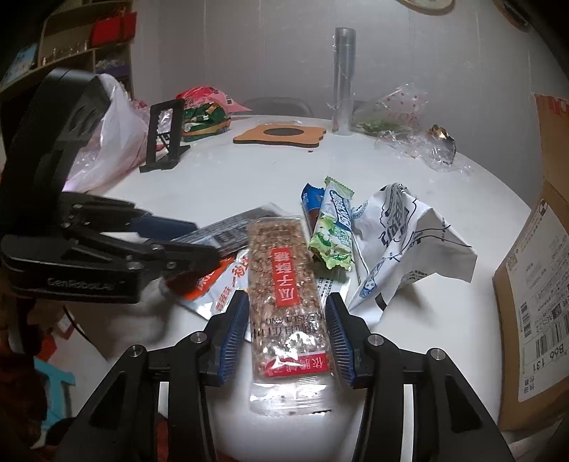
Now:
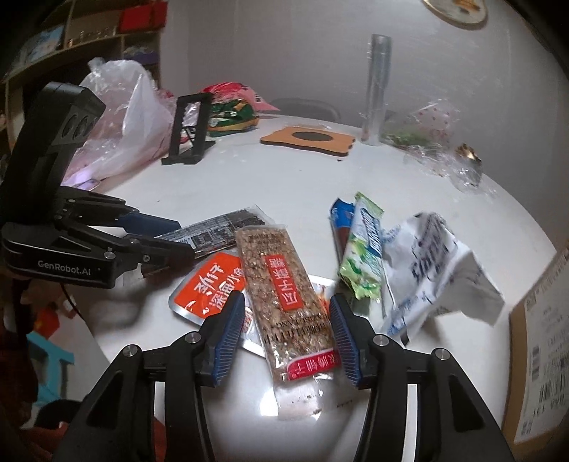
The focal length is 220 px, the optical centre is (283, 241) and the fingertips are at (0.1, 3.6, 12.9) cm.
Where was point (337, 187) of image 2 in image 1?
[310, 176]
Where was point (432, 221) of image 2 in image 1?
[394, 190]
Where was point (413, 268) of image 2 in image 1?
[382, 237]
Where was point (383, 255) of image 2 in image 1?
[353, 229]
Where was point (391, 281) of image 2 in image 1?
[363, 253]
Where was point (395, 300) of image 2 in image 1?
[369, 269]
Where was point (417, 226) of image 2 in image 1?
[383, 199]
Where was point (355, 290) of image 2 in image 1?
[325, 261]
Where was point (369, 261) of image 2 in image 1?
[338, 234]
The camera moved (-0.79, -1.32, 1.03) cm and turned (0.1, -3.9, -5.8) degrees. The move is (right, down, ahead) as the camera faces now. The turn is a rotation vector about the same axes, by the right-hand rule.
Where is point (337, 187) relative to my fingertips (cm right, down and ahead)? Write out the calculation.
Same point in image 1: (310, 176)
Lens distortion: small
Corrected for the turn = (310, 176) rotated by (-0.1, 3.9, 5.8) degrees = (332, 180)
Shift in y = 180 - 187 = -7 px, too small to triangulate
Estimated depth ≈ 27.9 cm
Right of the camera ≈ 7.2 cm
Down from the camera ≈ -7.3 cm
From the fingertips = (right, down, depth) - fingertips = (7.2, -7.3, 27.9) - (0.1, 3.6, 12.9) = (7.1, -10.9, 15.0) cm
Is that point where the fingertips would close? no
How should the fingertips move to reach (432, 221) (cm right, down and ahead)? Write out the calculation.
Same point in image 1: (394, 190)
Lens distortion: too large to triangulate
Estimated depth ≈ 11.8 cm
Right of the camera ≈ 9.6 cm
Down from the camera ≈ -1.3 cm
From the fingertips = (right, down, depth) - fingertips = (9.6, -1.3, 11.8) - (0.1, 3.6, 12.9) = (9.5, -4.9, -1.1) cm
Is that point where the fingertips would close? no
